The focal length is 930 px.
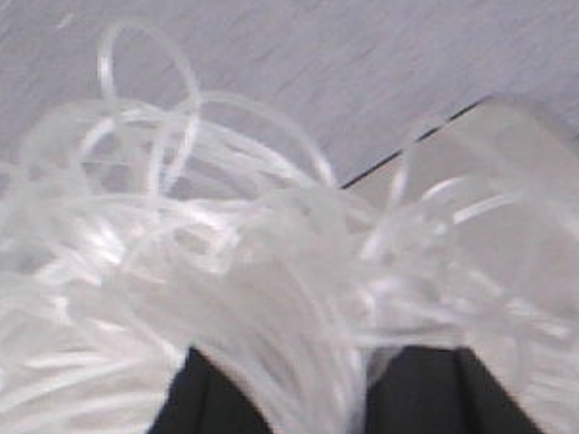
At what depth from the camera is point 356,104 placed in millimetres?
438

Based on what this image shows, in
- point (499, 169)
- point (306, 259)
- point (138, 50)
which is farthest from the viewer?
point (138, 50)

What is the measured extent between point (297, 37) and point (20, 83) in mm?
137

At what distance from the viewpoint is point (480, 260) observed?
34.1 cm

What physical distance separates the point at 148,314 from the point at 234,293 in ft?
0.088

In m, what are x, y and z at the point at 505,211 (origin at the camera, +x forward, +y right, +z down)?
(0.350, 0.082, -0.002)

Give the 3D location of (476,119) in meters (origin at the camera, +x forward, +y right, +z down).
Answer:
(0.378, 0.076, -0.040)

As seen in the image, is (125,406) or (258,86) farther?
(258,86)

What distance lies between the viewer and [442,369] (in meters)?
0.113

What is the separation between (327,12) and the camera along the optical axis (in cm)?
47.7

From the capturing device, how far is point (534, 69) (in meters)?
0.443

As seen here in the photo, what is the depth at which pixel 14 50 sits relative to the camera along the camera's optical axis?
477 mm

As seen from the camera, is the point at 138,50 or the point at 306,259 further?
the point at 138,50

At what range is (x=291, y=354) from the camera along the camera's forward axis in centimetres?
11.5

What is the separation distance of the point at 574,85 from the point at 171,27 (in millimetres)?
202

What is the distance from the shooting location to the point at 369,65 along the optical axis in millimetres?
453

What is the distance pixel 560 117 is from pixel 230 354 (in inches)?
13.46

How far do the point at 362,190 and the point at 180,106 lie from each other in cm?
12.3

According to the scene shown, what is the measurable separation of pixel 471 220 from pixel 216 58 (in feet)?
0.571

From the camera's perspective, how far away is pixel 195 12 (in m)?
0.484

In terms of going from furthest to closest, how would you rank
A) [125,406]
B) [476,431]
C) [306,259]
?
[125,406]
[306,259]
[476,431]

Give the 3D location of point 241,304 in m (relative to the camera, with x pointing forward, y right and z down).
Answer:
(0.128, -0.006, 0.012)

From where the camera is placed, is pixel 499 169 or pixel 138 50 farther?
pixel 138 50
